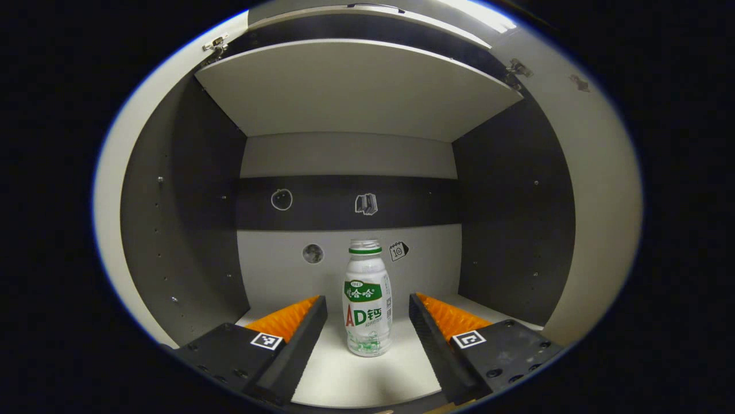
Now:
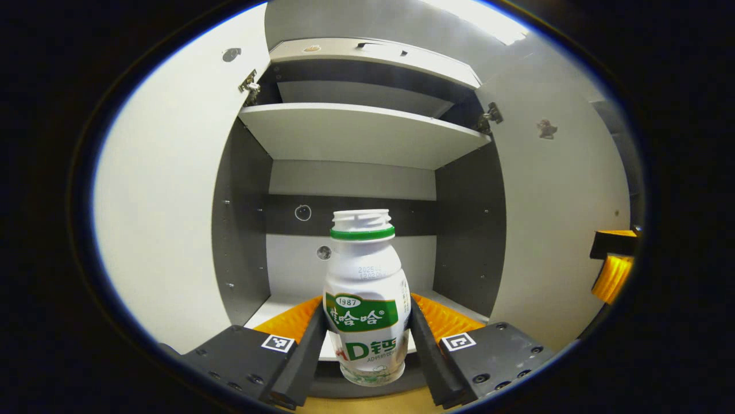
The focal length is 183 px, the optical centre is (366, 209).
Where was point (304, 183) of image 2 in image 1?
[284, 161]
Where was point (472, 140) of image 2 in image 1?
[501, 95]
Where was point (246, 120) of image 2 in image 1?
[203, 80]
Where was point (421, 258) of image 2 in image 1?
[441, 254]
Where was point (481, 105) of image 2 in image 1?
[501, 62]
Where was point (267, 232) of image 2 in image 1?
[238, 228]
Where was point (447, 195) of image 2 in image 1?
[471, 171]
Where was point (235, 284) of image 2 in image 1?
[181, 297]
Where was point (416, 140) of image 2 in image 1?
[431, 90]
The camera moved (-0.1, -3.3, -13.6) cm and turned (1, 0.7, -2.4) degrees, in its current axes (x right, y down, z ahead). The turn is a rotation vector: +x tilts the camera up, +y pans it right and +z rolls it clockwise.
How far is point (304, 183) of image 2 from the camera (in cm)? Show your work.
Same point in image 1: (284, 161)
Lens distortion: too large to triangulate
Depth ≈ 48.3 cm
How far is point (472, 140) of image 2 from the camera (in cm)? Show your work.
Same point in image 1: (501, 95)
Lens distortion: too large to triangulate
Depth ≈ 31.9 cm
